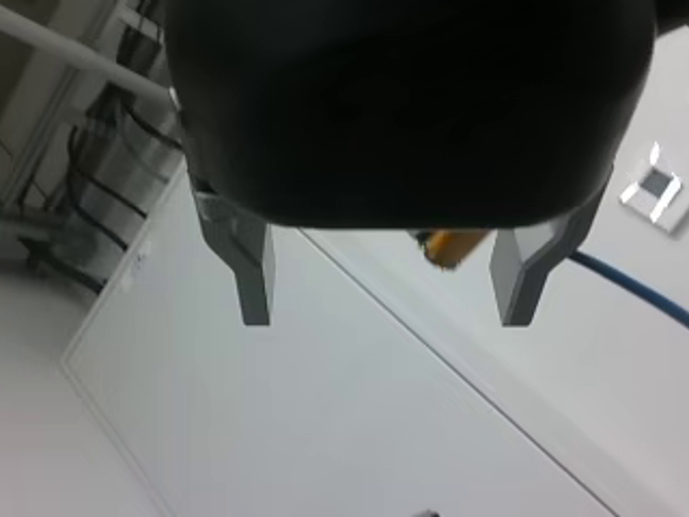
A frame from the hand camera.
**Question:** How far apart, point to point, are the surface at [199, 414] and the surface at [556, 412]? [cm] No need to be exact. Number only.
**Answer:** 75

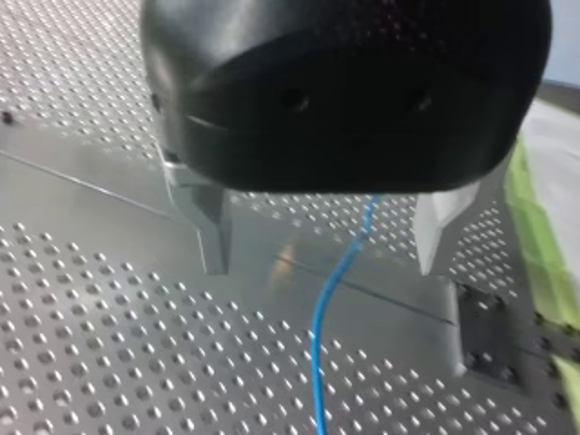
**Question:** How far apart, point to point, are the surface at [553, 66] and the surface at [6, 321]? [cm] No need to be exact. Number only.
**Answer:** 105

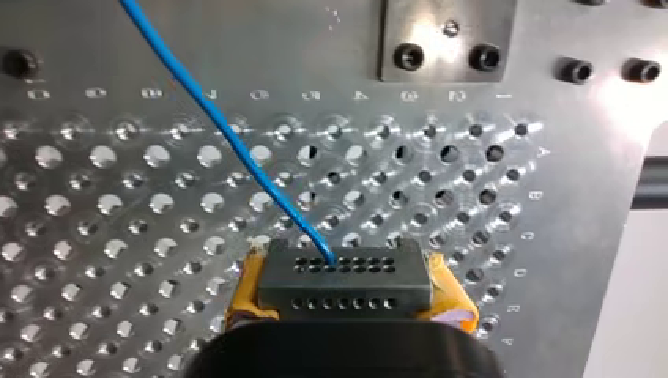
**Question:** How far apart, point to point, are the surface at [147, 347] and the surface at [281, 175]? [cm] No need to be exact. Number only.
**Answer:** 10

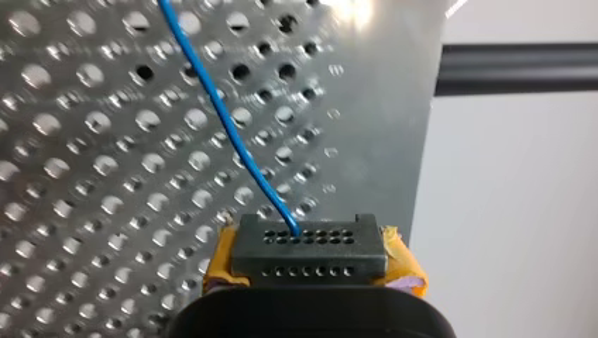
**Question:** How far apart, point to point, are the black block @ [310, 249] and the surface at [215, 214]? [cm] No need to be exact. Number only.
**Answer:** 11

